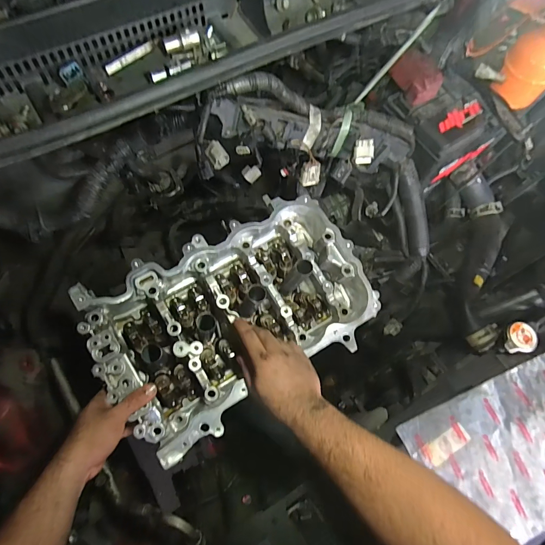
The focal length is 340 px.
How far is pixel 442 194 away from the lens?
2.386 ft

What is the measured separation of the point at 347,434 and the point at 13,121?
45.8cm

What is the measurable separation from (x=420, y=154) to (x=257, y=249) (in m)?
0.284

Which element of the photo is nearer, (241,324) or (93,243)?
(241,324)

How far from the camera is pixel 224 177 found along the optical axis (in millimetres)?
751

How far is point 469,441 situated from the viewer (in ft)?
1.424

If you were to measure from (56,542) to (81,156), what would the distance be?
1.990ft

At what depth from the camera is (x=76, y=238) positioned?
2.184 ft

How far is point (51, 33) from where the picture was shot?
0.346 meters

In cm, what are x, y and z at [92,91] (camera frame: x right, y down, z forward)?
(-18.9, -18.4, 36.4)

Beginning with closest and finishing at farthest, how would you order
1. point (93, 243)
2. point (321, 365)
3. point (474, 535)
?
1. point (474, 535)
2. point (93, 243)
3. point (321, 365)

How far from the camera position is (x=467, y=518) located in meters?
0.257

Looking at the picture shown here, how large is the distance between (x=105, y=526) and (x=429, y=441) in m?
0.576

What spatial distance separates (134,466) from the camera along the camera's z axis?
0.610 metres

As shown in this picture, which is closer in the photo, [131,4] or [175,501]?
[131,4]

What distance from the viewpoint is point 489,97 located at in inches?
22.06

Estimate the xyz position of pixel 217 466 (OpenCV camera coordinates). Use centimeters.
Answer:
(-15.1, 53.3, 84.4)

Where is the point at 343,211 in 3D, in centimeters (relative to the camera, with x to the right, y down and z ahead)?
(16.6, -13.8, 86.0)

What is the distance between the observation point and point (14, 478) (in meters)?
0.469

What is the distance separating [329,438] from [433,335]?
54.9cm

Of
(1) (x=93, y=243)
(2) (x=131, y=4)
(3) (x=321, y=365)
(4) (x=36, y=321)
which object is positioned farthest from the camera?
(3) (x=321, y=365)

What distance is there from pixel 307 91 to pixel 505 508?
28.05 inches

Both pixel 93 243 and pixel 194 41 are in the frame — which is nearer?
pixel 194 41
